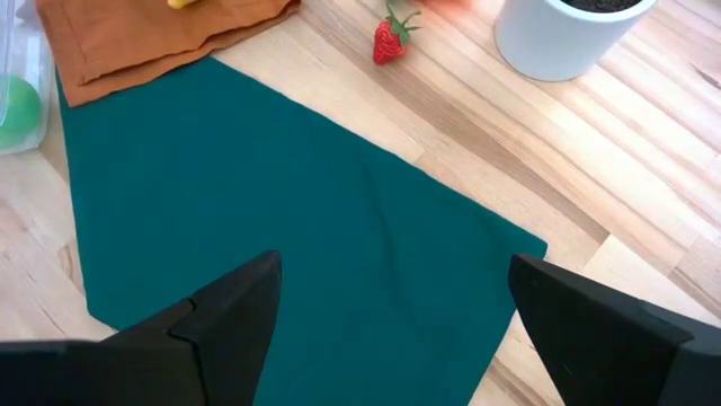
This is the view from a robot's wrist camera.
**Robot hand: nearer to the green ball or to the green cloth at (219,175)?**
The green cloth.

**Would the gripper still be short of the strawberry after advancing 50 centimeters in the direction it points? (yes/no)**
No.

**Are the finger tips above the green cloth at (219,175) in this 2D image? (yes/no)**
No.

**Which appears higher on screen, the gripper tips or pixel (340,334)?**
The gripper tips.

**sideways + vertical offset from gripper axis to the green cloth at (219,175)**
12.7 centimeters left / 2.8 centimeters down.

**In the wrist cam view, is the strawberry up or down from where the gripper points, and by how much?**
8.4 centimeters up.

